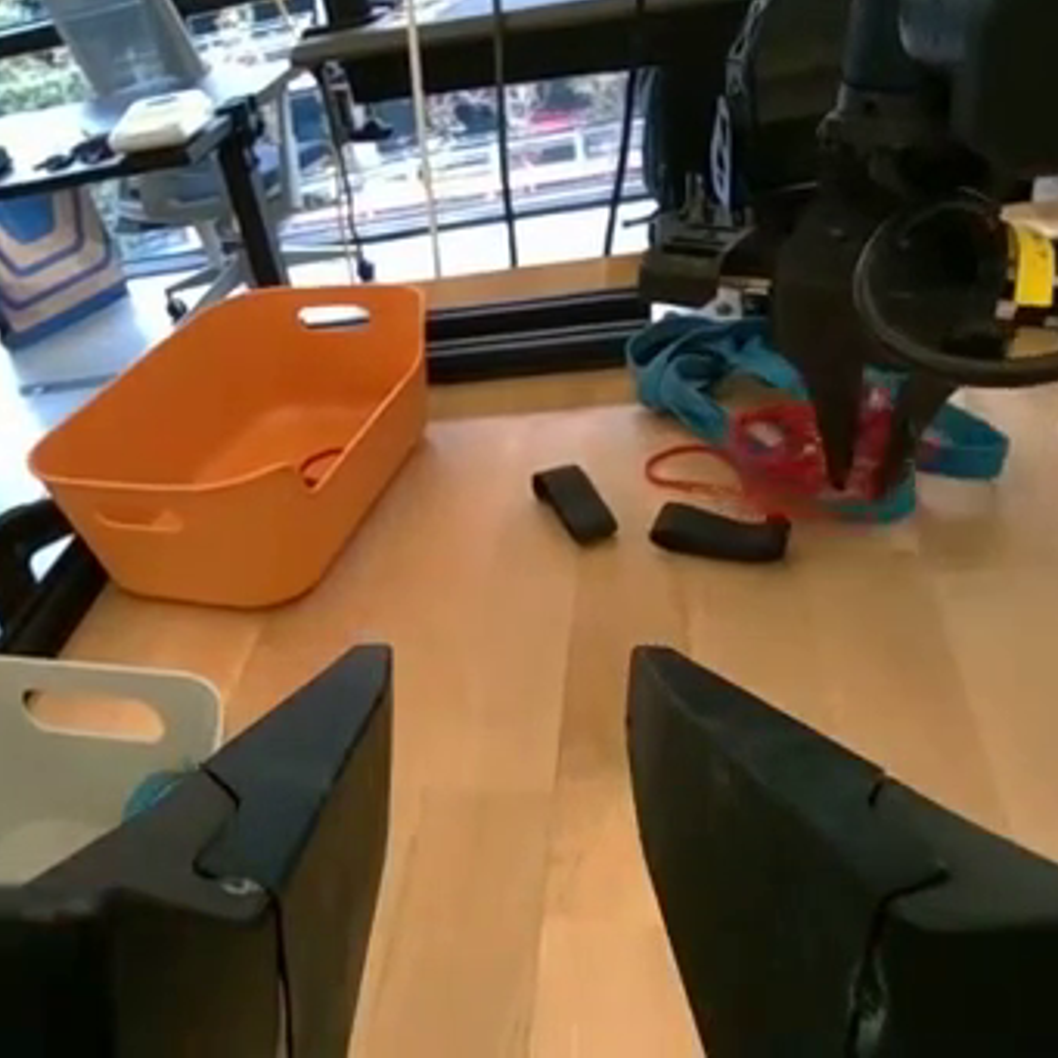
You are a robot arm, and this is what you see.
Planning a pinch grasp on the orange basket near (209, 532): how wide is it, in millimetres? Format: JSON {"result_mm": 215}
